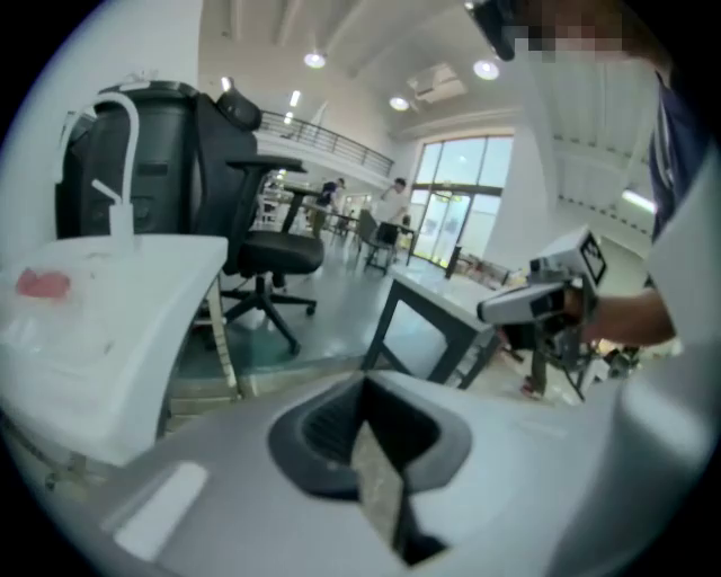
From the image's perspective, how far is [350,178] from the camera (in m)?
5.28

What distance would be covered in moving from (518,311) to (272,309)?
2.695 feet

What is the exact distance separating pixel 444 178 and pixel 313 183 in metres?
4.21

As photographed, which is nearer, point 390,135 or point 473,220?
point 473,220

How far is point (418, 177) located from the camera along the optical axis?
5.06 metres

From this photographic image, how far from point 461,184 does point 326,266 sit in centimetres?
468.9

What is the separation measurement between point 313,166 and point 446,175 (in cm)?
415.6

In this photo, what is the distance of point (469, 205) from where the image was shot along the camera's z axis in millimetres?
3831

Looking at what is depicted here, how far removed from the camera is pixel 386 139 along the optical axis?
4.96m

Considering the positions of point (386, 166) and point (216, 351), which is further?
point (386, 166)

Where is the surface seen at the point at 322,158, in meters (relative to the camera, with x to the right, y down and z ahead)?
(-1.246, -4.204, 4.426)

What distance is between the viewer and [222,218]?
21.49 inches

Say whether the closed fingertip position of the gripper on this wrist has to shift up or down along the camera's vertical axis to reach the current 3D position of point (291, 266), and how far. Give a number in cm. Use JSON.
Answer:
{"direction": "up", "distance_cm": 13.7}

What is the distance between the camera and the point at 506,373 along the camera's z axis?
4.434 feet

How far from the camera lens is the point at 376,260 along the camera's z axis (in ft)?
8.69

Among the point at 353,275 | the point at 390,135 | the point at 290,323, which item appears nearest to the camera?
the point at 290,323

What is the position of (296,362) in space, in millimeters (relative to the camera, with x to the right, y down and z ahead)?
(-274, 291, 654)

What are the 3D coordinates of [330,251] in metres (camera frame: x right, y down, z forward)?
(-0.538, -0.686, 2.780)

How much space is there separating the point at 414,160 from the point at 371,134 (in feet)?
5.81

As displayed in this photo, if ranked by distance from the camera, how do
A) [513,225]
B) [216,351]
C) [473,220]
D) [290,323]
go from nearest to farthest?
[216,351]
[290,323]
[513,225]
[473,220]

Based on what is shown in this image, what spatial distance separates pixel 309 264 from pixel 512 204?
4.48 metres

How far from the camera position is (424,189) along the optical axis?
4.92 m

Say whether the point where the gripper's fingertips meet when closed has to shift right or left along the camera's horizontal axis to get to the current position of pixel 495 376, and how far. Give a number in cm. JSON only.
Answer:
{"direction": "right", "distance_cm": 126.4}

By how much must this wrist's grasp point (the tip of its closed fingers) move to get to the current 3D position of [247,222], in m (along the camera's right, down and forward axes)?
(-0.346, -0.259, 0.311)

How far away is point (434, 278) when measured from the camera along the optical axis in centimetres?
68.0

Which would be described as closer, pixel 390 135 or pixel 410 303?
pixel 410 303

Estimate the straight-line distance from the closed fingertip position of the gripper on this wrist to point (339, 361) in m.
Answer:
0.70
